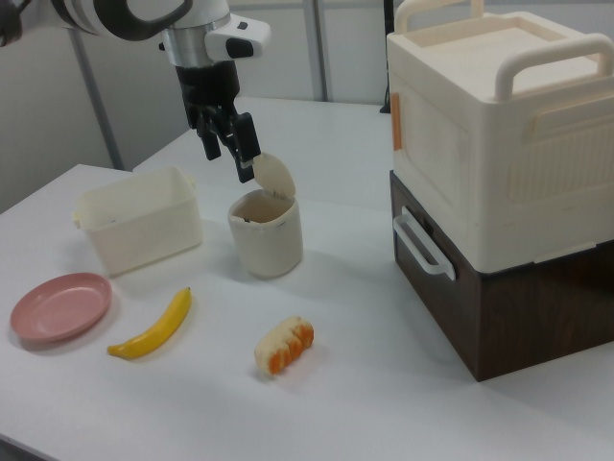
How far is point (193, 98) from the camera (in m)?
0.740
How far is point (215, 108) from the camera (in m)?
0.756
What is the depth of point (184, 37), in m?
0.682
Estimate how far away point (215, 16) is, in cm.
68.2
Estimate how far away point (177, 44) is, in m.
0.690
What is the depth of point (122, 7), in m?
0.588
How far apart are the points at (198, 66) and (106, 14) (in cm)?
14.6
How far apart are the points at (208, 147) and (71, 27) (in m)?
0.250
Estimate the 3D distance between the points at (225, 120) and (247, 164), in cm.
6.7
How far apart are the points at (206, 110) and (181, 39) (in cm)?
11.8
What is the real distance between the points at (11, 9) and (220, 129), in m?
0.269
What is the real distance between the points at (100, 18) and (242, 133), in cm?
21.6
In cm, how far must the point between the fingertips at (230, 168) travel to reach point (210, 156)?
4.5
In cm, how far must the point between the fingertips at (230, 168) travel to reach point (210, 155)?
4.5
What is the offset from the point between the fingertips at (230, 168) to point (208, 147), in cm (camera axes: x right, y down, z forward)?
-3.4, -3.2, 1.4
